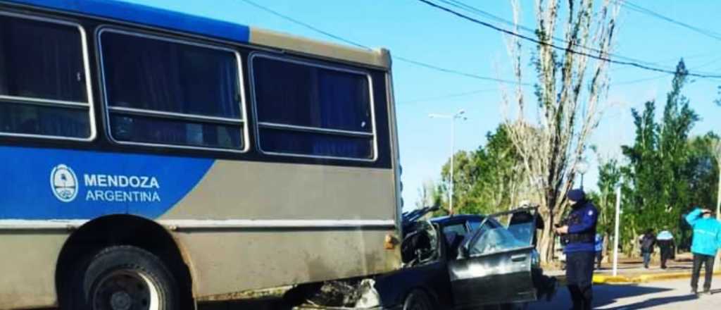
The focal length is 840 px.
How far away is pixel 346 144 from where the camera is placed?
7516mm

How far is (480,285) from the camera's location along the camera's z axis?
28.1 ft

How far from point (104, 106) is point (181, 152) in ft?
2.18

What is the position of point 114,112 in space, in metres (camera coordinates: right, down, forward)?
(-1.73, -0.30, 5.93)

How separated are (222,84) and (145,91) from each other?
0.69m

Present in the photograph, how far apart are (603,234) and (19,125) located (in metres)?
30.8

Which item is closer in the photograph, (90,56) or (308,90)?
(90,56)

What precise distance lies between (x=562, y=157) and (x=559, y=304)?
11097mm

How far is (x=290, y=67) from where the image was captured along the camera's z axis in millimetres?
7137

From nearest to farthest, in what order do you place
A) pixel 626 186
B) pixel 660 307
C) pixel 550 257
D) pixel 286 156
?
pixel 286 156, pixel 660 307, pixel 550 257, pixel 626 186

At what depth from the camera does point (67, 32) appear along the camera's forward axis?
5.75 meters

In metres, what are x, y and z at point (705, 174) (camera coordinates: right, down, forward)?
(15.07, 0.84, 36.84)

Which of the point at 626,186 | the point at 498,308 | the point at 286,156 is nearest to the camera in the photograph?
the point at 286,156

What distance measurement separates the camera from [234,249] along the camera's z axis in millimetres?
6457

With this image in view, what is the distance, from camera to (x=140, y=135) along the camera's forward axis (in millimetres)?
6059

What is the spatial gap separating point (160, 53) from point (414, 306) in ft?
11.6

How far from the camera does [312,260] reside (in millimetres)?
7062

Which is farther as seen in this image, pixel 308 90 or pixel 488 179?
pixel 488 179

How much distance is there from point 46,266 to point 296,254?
6.93ft

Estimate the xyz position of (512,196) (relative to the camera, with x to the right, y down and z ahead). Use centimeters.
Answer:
(627, 172, 3472)

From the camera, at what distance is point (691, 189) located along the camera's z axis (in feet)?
112

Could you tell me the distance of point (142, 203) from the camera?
593 centimetres

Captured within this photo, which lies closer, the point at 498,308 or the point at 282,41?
the point at 282,41
